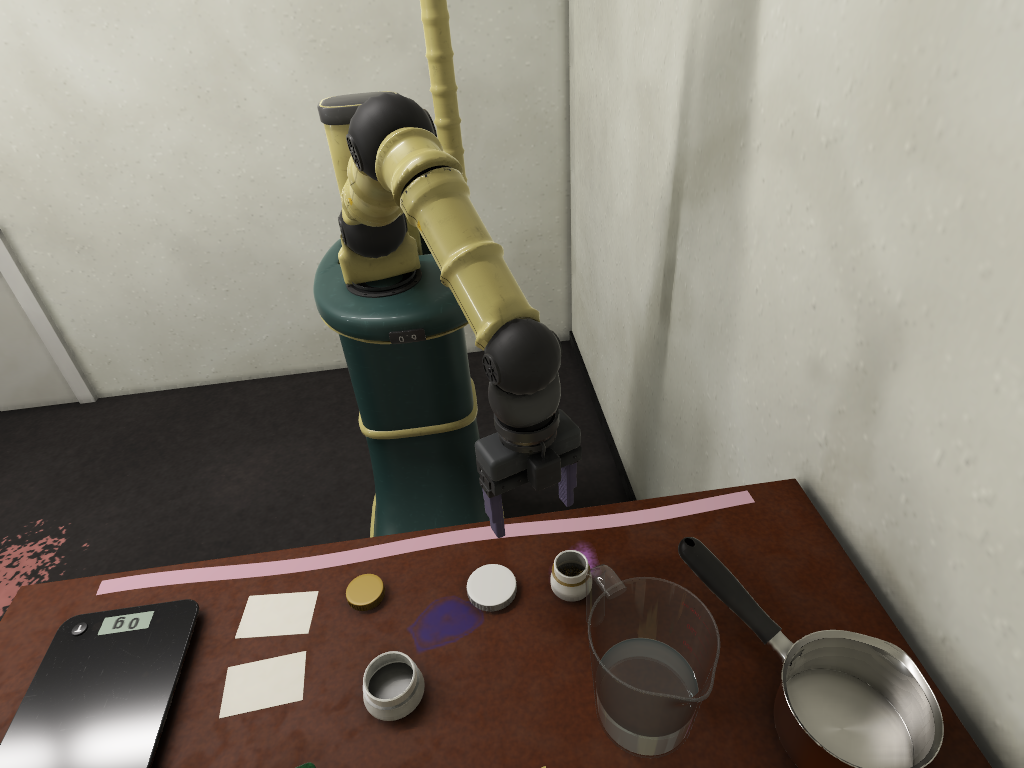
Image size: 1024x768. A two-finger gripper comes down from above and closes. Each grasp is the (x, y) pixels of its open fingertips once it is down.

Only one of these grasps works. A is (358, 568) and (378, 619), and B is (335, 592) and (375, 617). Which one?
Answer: A

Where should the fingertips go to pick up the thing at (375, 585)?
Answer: [[337, 605], [393, 582]]

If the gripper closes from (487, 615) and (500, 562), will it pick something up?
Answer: Yes

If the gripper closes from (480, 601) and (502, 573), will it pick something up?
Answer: No

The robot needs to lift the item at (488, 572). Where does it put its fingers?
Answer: [[457, 593], [525, 582]]

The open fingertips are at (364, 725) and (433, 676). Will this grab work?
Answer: Yes

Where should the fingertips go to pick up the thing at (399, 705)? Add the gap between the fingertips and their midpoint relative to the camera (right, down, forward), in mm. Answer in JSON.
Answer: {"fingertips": [[356, 707], [429, 672]], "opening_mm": 84, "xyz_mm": [-131, 337, 700]}

